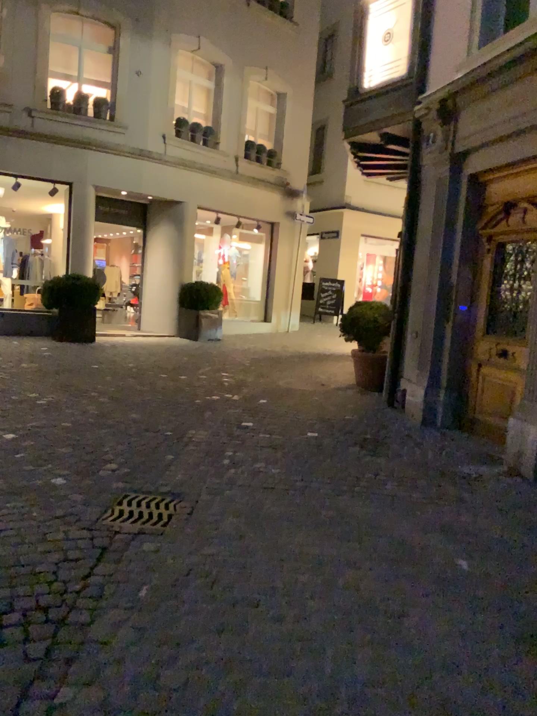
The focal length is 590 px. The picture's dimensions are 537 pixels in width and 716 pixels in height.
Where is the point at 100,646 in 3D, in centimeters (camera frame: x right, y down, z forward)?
(-59, 104, 208)

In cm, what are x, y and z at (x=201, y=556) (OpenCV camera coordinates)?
(-31, 97, 277)

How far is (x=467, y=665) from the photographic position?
2.06 m

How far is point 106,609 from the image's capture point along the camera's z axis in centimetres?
229

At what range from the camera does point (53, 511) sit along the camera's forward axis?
316 centimetres

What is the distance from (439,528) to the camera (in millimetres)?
3234

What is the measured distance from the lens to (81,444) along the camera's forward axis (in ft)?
14.0

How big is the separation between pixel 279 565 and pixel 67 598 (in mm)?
935

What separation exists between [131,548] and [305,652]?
1.08 meters

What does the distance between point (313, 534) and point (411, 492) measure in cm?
100

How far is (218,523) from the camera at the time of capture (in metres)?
3.17

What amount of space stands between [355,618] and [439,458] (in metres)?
2.53

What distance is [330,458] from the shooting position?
4.44 metres

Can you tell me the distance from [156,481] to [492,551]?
2.01m

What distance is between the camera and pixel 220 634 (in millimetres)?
2164

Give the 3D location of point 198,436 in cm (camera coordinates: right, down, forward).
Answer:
(-55, 69, 470)

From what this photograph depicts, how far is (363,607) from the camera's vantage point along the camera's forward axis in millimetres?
2400
